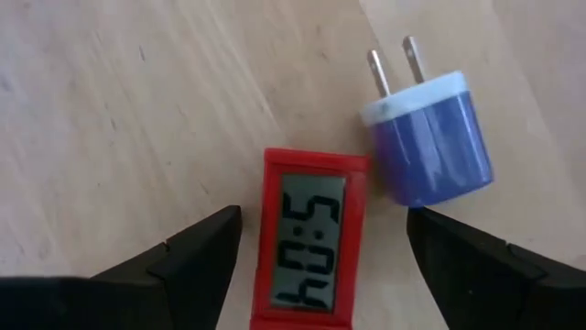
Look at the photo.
Operator: Cropping in from just one edge, from which edge, bottom or top, would the blue plug charger survive longer than the red digital timer?
Robot: bottom
Operator: If a cloth is pulled across the picture starting from the left edge, which gets covered first: the blue plug charger or the red digital timer?
Robot: the red digital timer
Operator: If the picture were gradually cropped from its right side, which of the blue plug charger or the red digital timer would survive longer?
Robot: the red digital timer
